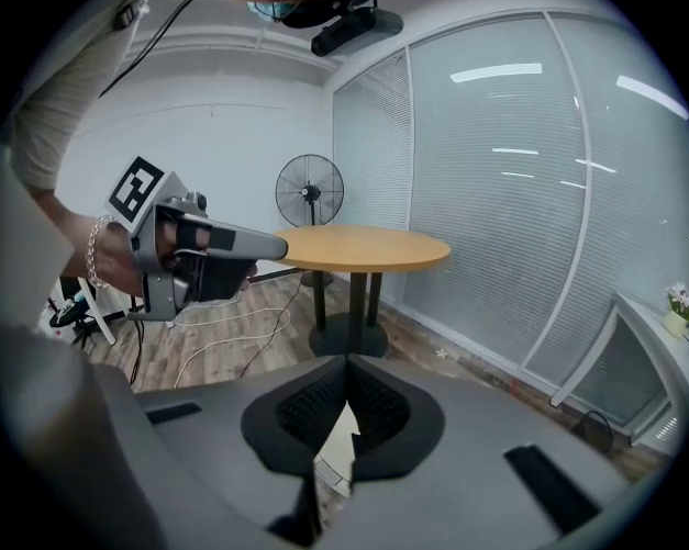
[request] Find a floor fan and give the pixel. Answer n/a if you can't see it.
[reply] (309, 192)
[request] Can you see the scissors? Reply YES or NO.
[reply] NO
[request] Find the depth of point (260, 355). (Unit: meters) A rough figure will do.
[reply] Around 1.0 metres
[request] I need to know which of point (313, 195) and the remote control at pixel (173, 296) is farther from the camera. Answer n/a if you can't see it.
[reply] n/a
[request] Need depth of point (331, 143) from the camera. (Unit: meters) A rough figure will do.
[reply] Around 1.7 metres
